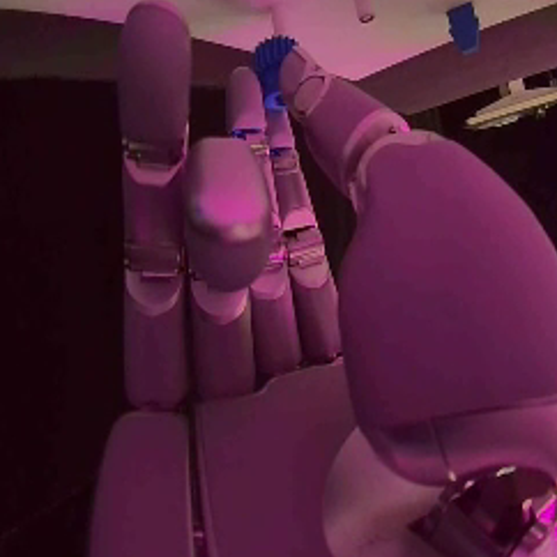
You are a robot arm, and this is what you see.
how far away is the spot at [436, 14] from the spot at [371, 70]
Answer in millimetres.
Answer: 95 mm
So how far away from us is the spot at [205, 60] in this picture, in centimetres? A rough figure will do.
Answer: 17 cm
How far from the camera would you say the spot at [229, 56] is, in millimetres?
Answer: 176 mm
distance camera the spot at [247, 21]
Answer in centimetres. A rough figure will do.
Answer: 13 cm
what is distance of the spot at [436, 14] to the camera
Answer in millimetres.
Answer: 146 mm
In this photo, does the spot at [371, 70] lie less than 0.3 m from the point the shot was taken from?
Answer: yes
